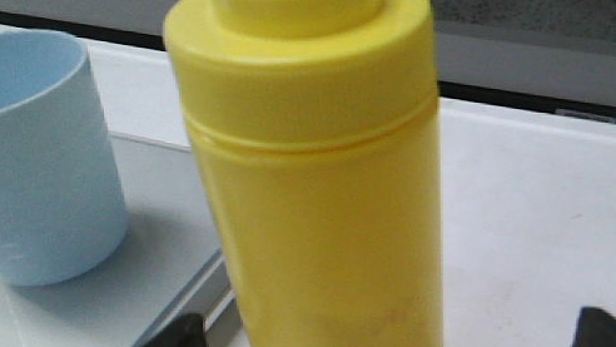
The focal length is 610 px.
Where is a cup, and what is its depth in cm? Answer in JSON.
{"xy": [60, 218], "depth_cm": 23.1}
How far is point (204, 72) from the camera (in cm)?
12.4
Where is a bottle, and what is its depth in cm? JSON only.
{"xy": [302, 55], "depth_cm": 12.0}
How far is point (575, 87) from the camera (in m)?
0.41
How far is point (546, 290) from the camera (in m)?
0.29
